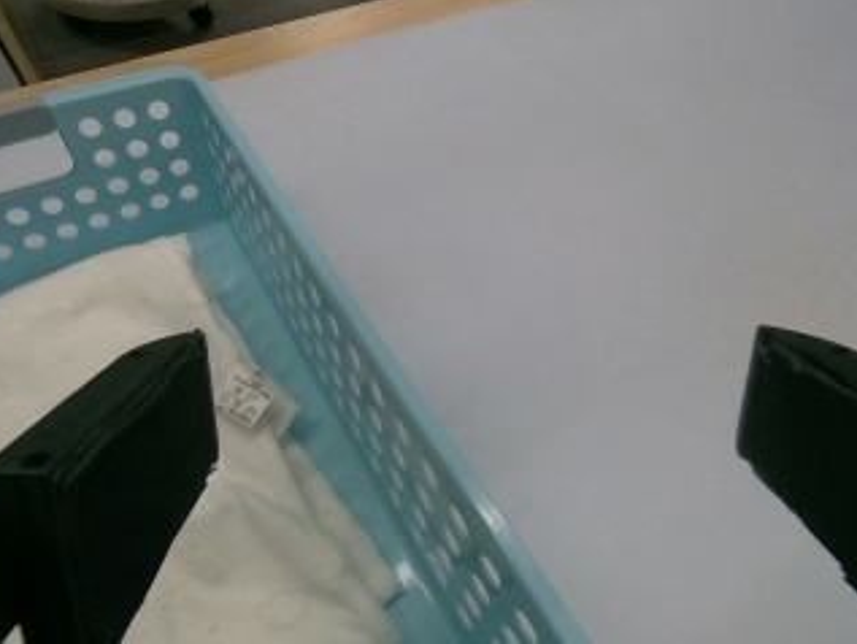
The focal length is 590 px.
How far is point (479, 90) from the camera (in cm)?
40.6
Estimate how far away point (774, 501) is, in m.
0.23
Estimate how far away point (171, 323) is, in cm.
23.4
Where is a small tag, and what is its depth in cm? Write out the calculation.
Position in the image: (244, 396)
Edges: (229, 416), (261, 376)
Span in pixels = √((261 - 229)² + (416 - 376)²) = 51 px
Real span ≈ 1.9 cm
Depth = focal length · real span / span in pixels = 590 · 1.9 / 51 = 22.0 cm
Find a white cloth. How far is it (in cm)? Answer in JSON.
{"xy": [277, 575], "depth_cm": 19.3}
